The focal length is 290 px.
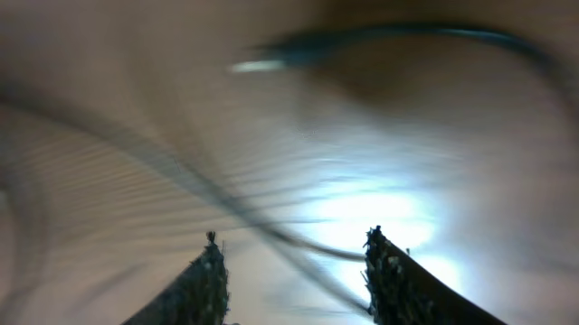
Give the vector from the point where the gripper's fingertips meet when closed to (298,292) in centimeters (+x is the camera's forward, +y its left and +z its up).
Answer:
(9.0, -0.7, -4.9)

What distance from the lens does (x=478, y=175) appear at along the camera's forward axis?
0.14 m

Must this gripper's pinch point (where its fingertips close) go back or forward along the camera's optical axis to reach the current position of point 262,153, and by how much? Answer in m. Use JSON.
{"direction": "forward", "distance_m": 0.066}

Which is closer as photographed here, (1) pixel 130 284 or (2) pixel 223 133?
(2) pixel 223 133

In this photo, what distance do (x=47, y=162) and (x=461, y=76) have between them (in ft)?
0.86

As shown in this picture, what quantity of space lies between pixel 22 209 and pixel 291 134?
0.23 metres

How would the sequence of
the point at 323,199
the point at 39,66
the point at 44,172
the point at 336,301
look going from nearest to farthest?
the point at 336,301, the point at 323,199, the point at 39,66, the point at 44,172

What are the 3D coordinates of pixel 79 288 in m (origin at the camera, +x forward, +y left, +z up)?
(0.244, 0.175, -0.107)

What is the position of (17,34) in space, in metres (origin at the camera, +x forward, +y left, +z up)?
(0.179, 0.165, 0.078)

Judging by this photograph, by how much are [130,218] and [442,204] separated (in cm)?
19.5

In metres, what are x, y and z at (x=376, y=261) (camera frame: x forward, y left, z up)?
(0.087, -0.027, -0.030)

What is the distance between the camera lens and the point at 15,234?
0.24 m

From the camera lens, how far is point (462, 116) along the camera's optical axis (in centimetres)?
12.9

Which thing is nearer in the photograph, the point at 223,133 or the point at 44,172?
the point at 223,133

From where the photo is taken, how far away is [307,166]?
15.6 centimetres

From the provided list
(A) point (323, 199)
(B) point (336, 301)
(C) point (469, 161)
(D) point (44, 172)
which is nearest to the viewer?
(B) point (336, 301)

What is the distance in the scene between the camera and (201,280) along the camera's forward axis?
0.07 metres

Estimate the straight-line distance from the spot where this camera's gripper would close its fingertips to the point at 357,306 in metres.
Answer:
0.04

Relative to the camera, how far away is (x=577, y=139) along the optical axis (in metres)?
0.12

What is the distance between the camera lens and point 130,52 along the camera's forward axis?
162 millimetres

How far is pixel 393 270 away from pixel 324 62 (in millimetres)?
98

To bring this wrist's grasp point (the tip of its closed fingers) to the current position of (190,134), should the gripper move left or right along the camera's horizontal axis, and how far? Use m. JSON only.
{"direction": "left", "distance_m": 0.055}

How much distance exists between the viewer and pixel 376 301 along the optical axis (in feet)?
0.29

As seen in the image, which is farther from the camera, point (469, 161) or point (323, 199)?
point (323, 199)

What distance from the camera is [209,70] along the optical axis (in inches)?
6.05

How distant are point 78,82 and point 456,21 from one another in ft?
0.68
